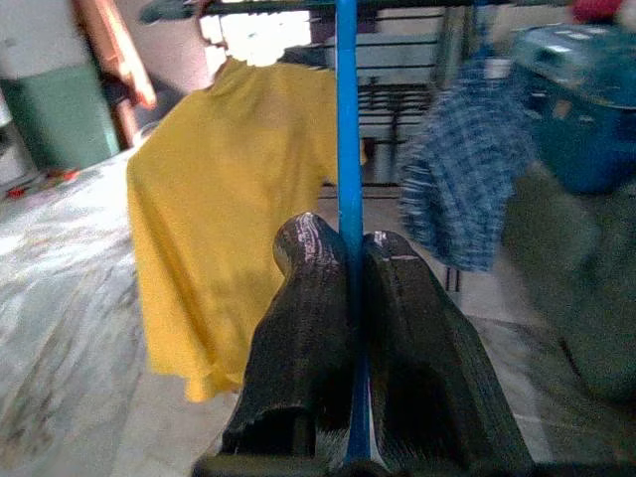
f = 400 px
How long would the blue checked garment at column 462, row 190 be if I held it up to a ruler? In m, please. Roughly is fine. Use a full sentence. -> Physically, the blue checked garment at column 462, row 190 is about 0.28 m in length.
Quick one: depth of the blue checked garment at column 462, row 190? In m, please. Roughly is fine. Use a full sentence. -> The distance from the camera to the blue checked garment at column 462, row 190 is 0.52 m.
